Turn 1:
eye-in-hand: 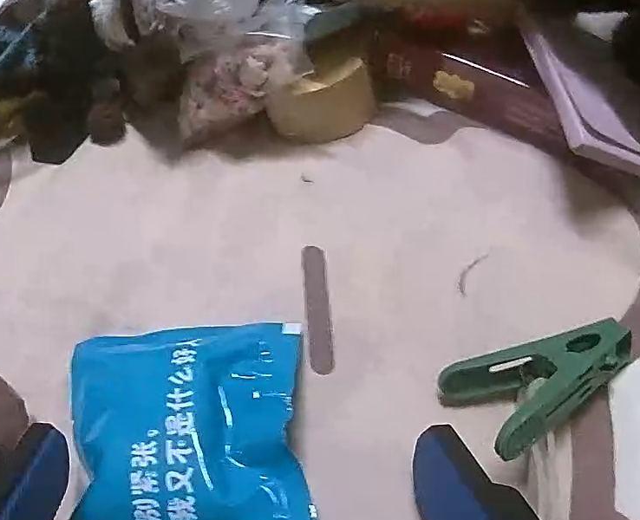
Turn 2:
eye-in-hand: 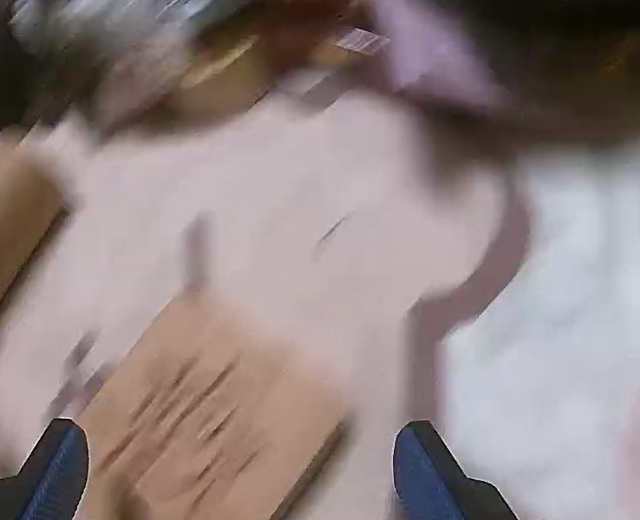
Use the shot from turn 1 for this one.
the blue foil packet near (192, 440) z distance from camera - 4 inches
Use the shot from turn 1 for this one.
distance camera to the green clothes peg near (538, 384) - 5 inches
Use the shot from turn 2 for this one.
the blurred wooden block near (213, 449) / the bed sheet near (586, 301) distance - 5 inches
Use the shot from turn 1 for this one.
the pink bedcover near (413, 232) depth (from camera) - 6 inches
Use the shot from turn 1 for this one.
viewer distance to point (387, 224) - 6 inches
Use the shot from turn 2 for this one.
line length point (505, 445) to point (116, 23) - 8 inches
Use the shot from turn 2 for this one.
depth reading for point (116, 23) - 7 inches
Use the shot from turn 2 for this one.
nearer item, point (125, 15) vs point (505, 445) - point (505, 445)
